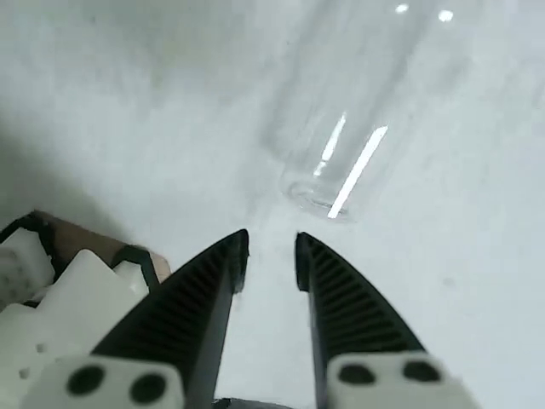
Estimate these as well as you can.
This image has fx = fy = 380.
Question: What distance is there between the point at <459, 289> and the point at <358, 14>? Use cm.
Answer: 16.4 cm.

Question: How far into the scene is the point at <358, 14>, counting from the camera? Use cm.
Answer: 16.2 cm.

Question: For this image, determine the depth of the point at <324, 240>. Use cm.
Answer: 21.2 cm.

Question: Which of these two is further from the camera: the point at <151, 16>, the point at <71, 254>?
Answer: The point at <71, 254>.

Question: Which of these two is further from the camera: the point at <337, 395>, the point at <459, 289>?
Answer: The point at <459, 289>.

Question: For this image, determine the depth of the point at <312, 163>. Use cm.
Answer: 19.1 cm.

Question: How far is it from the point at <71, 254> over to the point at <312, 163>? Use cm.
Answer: 14.6 cm.

